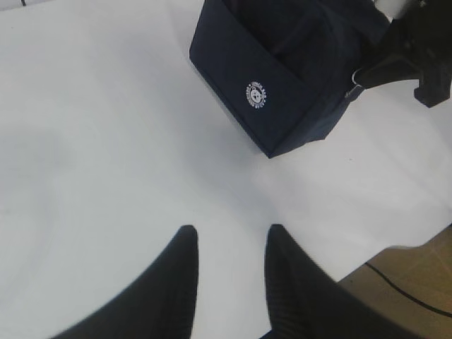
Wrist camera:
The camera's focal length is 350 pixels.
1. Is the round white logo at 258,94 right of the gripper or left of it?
Right
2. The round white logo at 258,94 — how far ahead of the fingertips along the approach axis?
~0.342 meters
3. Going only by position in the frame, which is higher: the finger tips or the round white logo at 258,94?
The round white logo at 258,94
